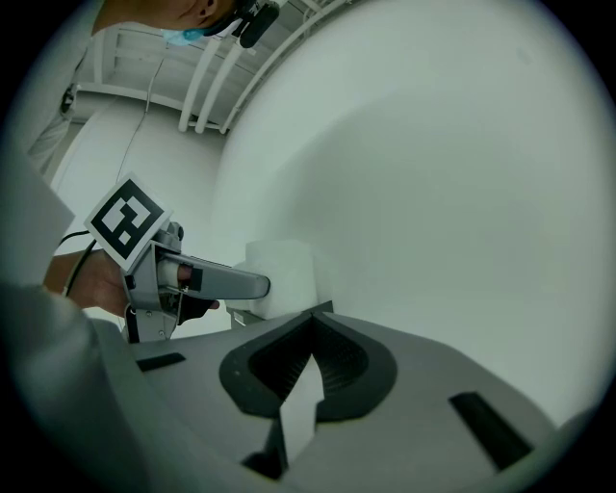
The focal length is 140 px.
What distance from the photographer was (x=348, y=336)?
7.1 centimetres

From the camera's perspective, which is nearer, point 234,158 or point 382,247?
point 382,247

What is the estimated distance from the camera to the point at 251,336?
0.231 ft

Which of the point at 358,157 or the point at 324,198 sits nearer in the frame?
the point at 358,157

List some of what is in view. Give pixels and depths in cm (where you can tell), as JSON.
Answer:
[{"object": "point", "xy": [315, 317], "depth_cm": 9.9}, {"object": "roll", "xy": [281, 280]}]

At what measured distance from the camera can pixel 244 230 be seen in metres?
0.441

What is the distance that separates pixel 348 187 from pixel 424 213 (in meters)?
0.106

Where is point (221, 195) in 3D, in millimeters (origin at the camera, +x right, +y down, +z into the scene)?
(-554, -307, 805)

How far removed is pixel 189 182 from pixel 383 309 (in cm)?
157.8

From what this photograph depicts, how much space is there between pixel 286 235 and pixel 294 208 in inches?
2.16

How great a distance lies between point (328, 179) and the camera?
223mm

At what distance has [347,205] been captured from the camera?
0.638 feet

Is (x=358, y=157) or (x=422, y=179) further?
(x=358, y=157)

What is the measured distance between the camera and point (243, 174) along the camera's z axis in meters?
0.530

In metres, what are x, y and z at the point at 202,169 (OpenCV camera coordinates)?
(-1.025, -0.714, 1.107)

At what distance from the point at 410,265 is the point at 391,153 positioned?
140 mm

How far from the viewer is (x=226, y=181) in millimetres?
767

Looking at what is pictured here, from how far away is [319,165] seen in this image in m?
0.241
